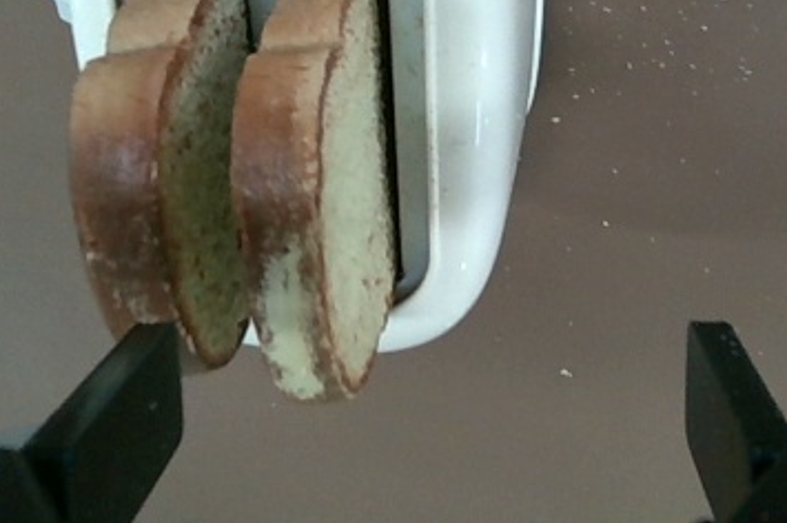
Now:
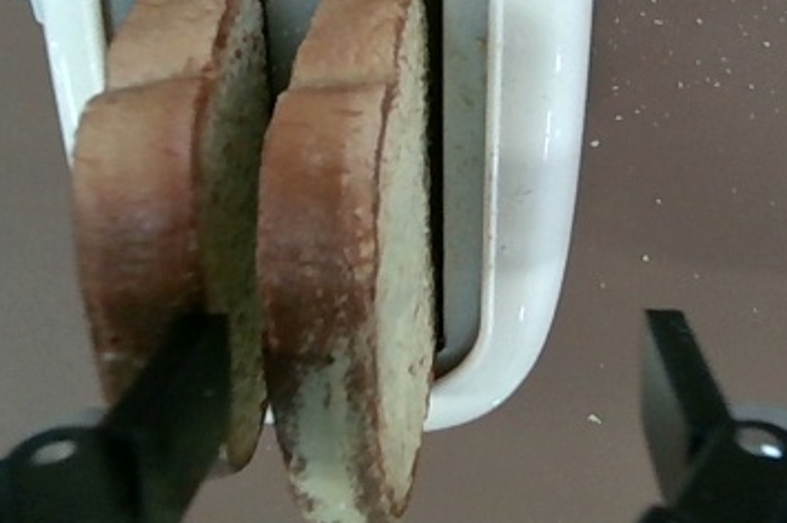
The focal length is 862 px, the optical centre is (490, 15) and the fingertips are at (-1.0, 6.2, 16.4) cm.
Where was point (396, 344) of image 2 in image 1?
[350, 258]
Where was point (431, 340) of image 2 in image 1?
[389, 269]
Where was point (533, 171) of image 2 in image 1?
[466, 125]
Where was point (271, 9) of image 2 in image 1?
out of view
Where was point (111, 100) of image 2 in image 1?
[104, 61]
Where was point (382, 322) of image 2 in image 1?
[329, 229]
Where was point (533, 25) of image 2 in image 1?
[459, 5]
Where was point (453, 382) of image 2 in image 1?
[408, 306]
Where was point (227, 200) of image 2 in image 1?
[201, 148]
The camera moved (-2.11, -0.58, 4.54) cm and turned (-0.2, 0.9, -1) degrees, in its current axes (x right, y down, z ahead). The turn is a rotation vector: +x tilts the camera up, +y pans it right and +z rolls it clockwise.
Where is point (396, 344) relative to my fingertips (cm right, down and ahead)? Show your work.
Match in image 1: (350, 258)
Lens distortion: small
With the camera's turn undone = (350, 258) rotated by (0.2, -0.9, 1) degrees = (332, 253)
Disparity in y = 253 - 344 = -91 px
Pixels from centre = 253 - 15 = 238 px
Depth = (focal length * move down - pixels from centre * move ahead) / disparity = (862 * (-0.58) - 238 * 4.54) / (-91) = (-499.96 - 1080.52) / (-91) = -1580.48 / (-91) = 17.4 cm
Right of the camera = (x - centre x) * depth / focal length = (396 - 490) * 17.4 / 862 = -1.9 cm
Down from the camera = (y - centre y) * depth / focal length = (344 - 15) * 17.4 / 862 = 6.6 cm
From the fingertips = (right, down, depth) - fingertips = (-1.9, 6.6, 17.4) - (-1.0, 6.2, 16.4) = (-0.9, 0.4, 1.0) cm
Would the fingertips close on that exact spot? maybe
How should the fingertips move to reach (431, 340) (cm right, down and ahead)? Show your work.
Match in image 1: (389, 269)
Lens distortion: small
With the camera's turn undone = (389, 269) rotated by (0.2, -0.9, 1) degrees = (371, 264)
Disparity in y = 264 - 340 = -76 px
Pixels from centre = 264 - 15 = 249 px
Depth = (focal length * move down - pixels from centre * move ahead) / disparity = (862 * (-0.58) - 249 * 4.54) / (-76) = (-499.96 - 1130.46) / (-76) = -1630.42 / (-76) = 21.5 cm
Right of the camera = (x - centre x) * depth / focal length = (431 - 490) * 21.5 / 862 = -1.5 cm
Down from the camera = (y - centre y) * depth / focal length = (340 - 15) * 21.5 / 862 = 8.1 cm
From the fingertips = (right, down, depth) - fingertips = (-1.5, 8.1, 21.5) - (-1.0, 6.2, 16.4) = (-0.5, 1.9, 5.1) cm
Would the fingertips close on that exact spot? no
